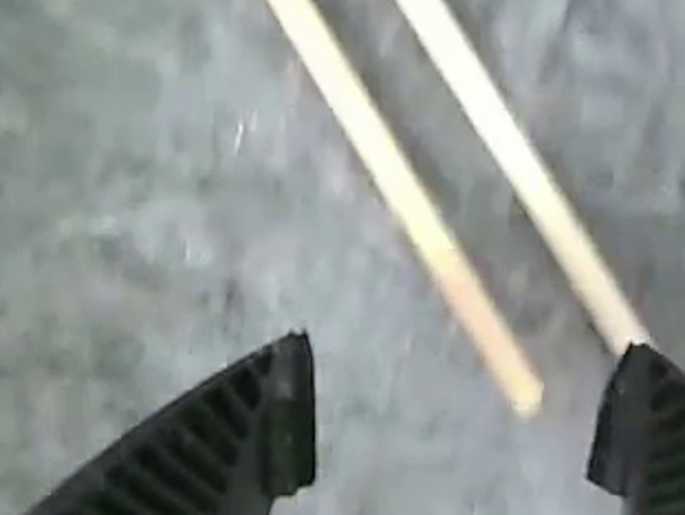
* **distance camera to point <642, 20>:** 16.3 centimetres
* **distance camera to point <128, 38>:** 16.5 centimetres
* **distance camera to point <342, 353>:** 17.8 centimetres
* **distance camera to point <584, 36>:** 16.4 centimetres
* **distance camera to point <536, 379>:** 17.8 centimetres
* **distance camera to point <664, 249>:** 17.3 centimetres
